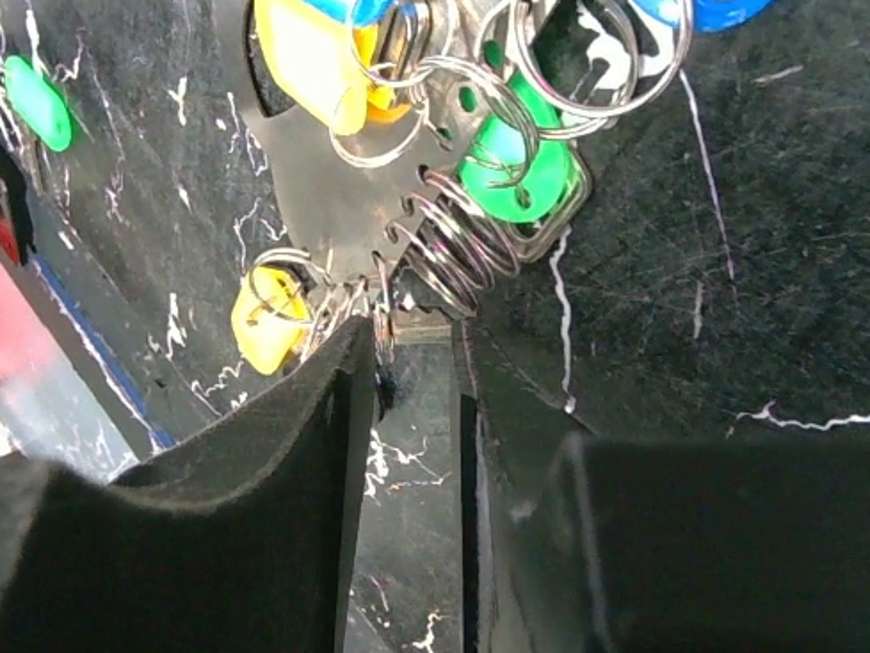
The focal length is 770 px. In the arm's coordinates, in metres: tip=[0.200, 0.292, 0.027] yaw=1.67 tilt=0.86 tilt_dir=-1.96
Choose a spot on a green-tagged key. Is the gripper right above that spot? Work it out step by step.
Green-tagged key: pixel (34, 100)
Where the gripper would land: (456, 304)
Offset right in the picture: about -0.210 m
Offset up in the picture: about -0.005 m, ignoring height (the point only appears above the landing spot because of the viewpoint)
Picture right, in the arm's axes = (cos(yaw), sin(yaw)) = (cos(1.67), sin(1.67)) = (-0.099, 0.995)
Picture up, in the arm's axes = (-sin(yaw), cos(yaw)) = (-0.995, -0.099)
Move = offset right * picture right + offset up * picture up = -0.210 * (-0.099, 0.995) + (-0.005) * (-0.995, -0.099) = (0.026, -0.208) m
Target = tip + move = (0.200, 0.292) + (0.026, -0.208) = (0.226, 0.084) m
Length of the move = sqrt(0.026^2 + (-0.208)^2) = 0.210 m
Lined up (within 0.02 m)? 0.210 >= 0.02, so no
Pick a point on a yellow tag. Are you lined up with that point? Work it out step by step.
Yellow tag: pixel (265, 331)
Where the gripper would land: (456, 304)
Offset right in the picture: about -0.069 m
Offset up in the picture: about -0.040 m
Picture right, in the arm's axes = (cos(yaw), sin(yaw)) = (cos(1.67), sin(1.67)) = (-0.099, 0.995)
Picture up, in the arm's axes = (-sin(yaw), cos(yaw)) = (-0.995, -0.099)
Move = offset right * picture right + offset up * picture up = -0.069 * (-0.099, 0.995) + (-0.040) * (-0.995, -0.099) = (0.047, -0.065) m
Target = tip + move = (0.200, 0.292) + (0.047, -0.065) = (0.247, 0.227) m
Length of the move = sqrt(0.047^2 + (-0.065)^2) = 0.080 m
Lined up (within 0.02 m)? 0.080 >= 0.02, so no
